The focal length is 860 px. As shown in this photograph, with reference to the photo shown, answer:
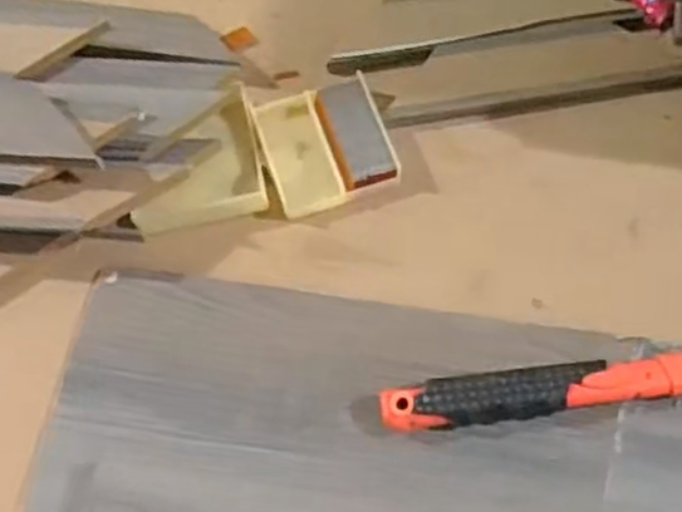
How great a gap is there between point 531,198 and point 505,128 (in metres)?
0.044

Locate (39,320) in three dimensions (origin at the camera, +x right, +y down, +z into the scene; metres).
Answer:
(-0.151, 0.032, 0.448)

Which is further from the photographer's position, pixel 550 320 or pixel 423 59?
pixel 423 59

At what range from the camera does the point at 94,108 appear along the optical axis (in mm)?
454

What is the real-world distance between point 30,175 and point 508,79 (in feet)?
0.846

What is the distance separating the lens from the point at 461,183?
1.531 feet

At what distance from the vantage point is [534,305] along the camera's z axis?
438 millimetres

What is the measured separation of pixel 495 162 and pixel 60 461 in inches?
10.45

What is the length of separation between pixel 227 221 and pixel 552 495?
0.712ft

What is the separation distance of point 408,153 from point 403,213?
36 millimetres

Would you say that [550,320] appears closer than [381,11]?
Yes

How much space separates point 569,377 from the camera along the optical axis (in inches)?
15.62

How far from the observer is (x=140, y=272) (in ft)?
1.490

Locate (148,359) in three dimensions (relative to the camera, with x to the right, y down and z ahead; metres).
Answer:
(-0.093, 0.051, 0.431)

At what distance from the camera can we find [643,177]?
45.7cm

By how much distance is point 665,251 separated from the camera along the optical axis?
44.0cm

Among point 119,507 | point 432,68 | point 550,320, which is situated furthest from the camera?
point 432,68

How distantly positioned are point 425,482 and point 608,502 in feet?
0.276

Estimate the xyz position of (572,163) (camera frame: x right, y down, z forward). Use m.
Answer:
(0.128, -0.051, 0.463)

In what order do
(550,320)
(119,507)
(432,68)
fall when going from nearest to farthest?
(119,507) → (550,320) → (432,68)

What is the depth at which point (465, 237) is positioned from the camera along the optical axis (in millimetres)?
456

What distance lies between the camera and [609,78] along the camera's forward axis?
47.2 centimetres

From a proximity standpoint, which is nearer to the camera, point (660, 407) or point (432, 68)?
point (660, 407)
